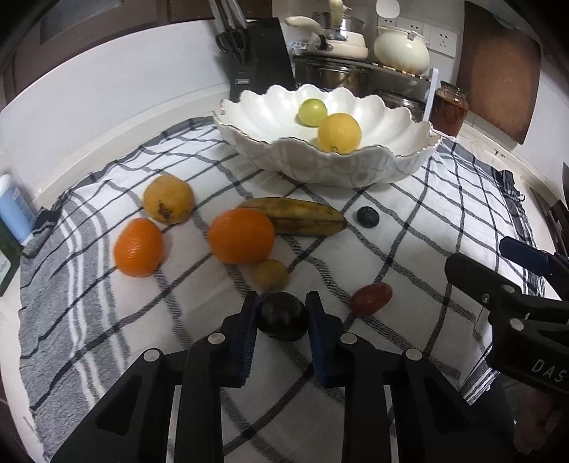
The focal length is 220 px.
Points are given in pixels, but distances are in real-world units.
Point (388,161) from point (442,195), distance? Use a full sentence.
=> From point (388,161) to point (442,195) it is 14.5 centimetres.
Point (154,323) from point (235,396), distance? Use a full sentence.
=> From point (154,323) to point (235,396) it is 7.6 centimetres.
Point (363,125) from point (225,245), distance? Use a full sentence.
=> From point (363,125) to point (225,245) it is 31.8 centimetres.
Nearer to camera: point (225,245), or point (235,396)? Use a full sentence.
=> Between point (225,245) and point (235,396), the one more in the foreground is point (235,396).
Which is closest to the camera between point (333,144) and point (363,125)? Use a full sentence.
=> Comparing point (333,144) and point (363,125), the smaller distance from the camera belongs to point (333,144).
